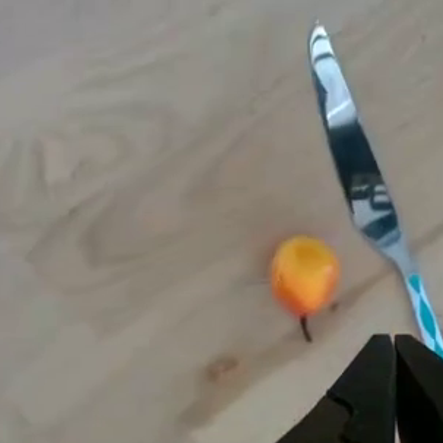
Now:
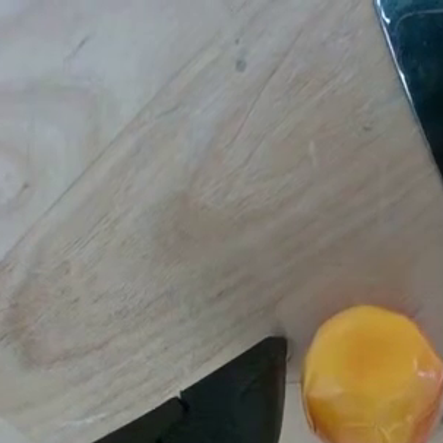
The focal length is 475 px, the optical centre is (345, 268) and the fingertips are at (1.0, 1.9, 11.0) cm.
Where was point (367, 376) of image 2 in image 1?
[303, 262]
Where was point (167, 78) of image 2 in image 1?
[216, 112]
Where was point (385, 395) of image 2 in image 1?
[311, 272]
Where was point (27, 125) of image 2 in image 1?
[131, 123]
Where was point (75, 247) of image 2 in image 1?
[141, 193]
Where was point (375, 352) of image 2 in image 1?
[307, 253]
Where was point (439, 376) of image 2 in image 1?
[333, 271]
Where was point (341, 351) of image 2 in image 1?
[292, 251]
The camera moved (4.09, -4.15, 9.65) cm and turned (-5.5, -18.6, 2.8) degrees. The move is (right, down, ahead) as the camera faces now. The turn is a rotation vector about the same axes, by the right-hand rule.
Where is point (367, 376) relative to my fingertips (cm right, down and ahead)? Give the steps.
Same point in image 1: (303, 262)
Lens distortion: small
With the camera's turn undone = (303, 262) rotated by (5.5, 18.6, -2.8) degrees = (458, 213)
Disparity in y = 213 - 376 = -163 px
Pixels from centre = 213 - 268 = -55 px
Depth = (focal length * move down - pixels from centre * move ahead) / disparity = (475 * (-4.15) - (-55) * 9.65) / (-163) = (-1971.25 - (-530.75)) / (-163) = -1440.5 / (-163) = 8.8 cm
Right of the camera = (x - centre x) * depth / focal length = (367 - 345) * 8.8 / 475 = 0.4 cm
Down from the camera = (y - centre y) * depth / focal length = (376 - 268) * 8.8 / 475 = 2.0 cm
Offset = (right, down, depth) - fingertips = (0.4, 2.0, 8.8) - (1.0, 1.9, 11.0) = (-0.6, 0.1, -2.2) cm
Is that point where the fingertips would close? yes
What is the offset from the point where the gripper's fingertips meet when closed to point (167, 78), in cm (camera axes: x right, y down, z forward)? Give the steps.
Same point in image 1: (216, 112)
Lens distortion: small
With the camera's turn undone = (216, 112) rotated by (5.5, 18.6, -2.8) degrees = (363, 69)
Disparity in x = 363 - 167 = 196 px
Pixels from centre = 363 - 345 = 18 px
Depth = (focal length * move right - pixels from centre * move ahead) / disparity = (475 * 4.09 - 18 * 9.65) / 196 = (1942.75 - 173.7) / 196 = 1769.05 / 196 = 9.0 cm
Right of the camera = (x - centre x) * depth / focal length = (167 - 345) * 9.0 / 475 = -3.4 cm
Down from the camera = (y - centre y) * depth / focal length = (78 - 268) * 9.0 / 475 = -3.6 cm
Offset = (right, down, depth) - fingertips = (-3.4, -3.6, 9.0) - (1.0, 1.9, 11.0) = (-4.4, -5.5, -2.0) cm
Is that point where the fingertips would close? no
